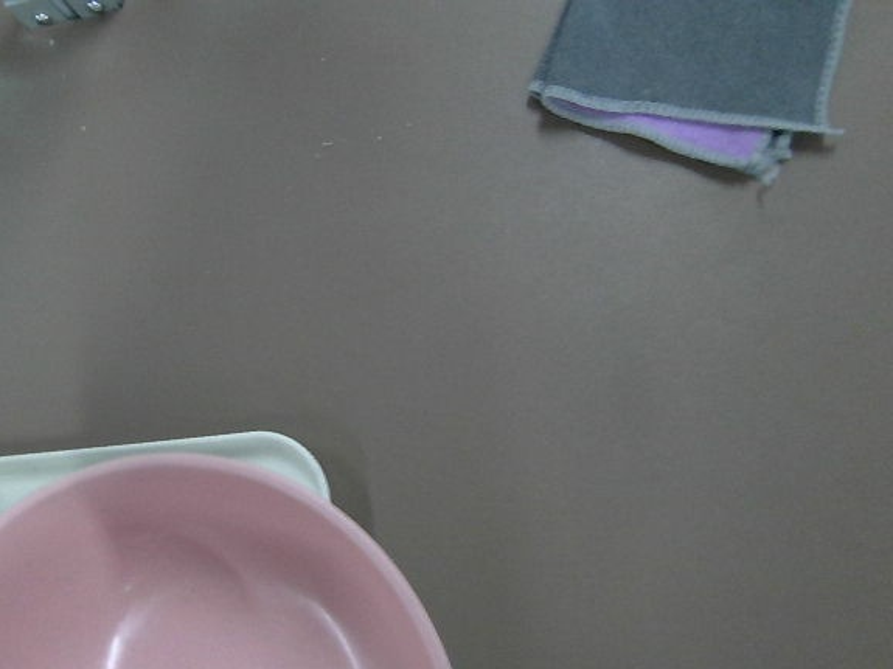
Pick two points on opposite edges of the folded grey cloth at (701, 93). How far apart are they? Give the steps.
True size ~ 13.7 cm
Edge pixels: (528, 93), (830, 93)
Size in pixels = 830 - 528 = 302 px
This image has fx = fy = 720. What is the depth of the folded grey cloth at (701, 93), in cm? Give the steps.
Depth = focal length * true size / size in pixels = 720 * 13.7 / 302 = 32.7 cm
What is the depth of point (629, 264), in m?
0.336
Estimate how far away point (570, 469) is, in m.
0.324
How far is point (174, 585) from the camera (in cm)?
21.5
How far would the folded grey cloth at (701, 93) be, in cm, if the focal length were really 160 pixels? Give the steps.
Depth = focal length * true size / size in pixels = 160 * 13.7 / 302 = 7.3 cm
